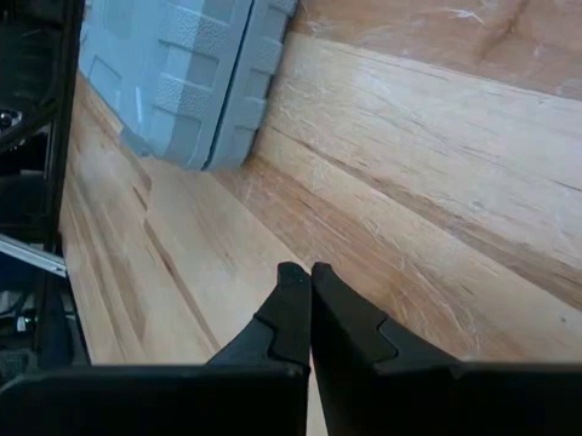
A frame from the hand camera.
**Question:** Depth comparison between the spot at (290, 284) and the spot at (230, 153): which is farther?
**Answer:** spot at (230, 153)

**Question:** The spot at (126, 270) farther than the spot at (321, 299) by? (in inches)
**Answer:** 10.9

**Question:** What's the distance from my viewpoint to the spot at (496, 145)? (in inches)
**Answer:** 4.3

